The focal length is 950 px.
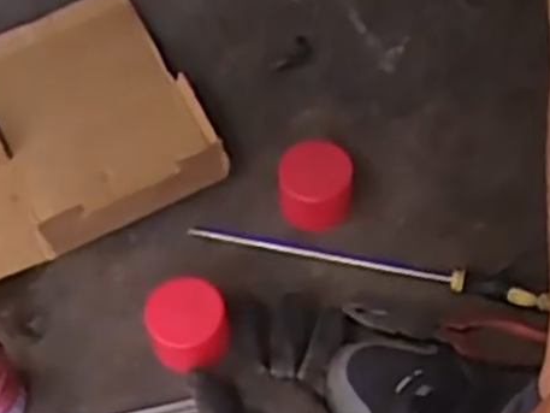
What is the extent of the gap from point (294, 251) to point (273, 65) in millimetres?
231

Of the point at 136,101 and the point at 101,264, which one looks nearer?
the point at 101,264

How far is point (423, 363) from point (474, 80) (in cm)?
36.5

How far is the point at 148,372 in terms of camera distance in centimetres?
79.6

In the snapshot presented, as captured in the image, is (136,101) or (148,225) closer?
(148,225)

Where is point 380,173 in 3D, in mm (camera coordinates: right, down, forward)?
(101, -30, 910)

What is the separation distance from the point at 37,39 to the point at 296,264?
1.225 ft

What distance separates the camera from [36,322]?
83.2 centimetres

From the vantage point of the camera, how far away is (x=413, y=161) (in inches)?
36.14

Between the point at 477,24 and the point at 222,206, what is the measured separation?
359 mm

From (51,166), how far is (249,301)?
24.4cm

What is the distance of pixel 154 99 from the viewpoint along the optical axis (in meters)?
0.977

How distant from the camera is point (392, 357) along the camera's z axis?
2.423 feet

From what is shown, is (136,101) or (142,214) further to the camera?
(136,101)

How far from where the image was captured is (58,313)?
0.829 meters

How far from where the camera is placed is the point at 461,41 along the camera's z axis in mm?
1028

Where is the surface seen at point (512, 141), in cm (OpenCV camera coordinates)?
(22.7, -6.1, 91.8)

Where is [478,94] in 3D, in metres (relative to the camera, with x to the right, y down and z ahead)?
(0.203, -0.110, 0.959)

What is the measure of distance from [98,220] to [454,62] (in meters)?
0.418

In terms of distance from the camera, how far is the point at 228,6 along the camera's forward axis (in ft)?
3.517

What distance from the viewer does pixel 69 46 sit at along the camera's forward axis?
3.265 feet
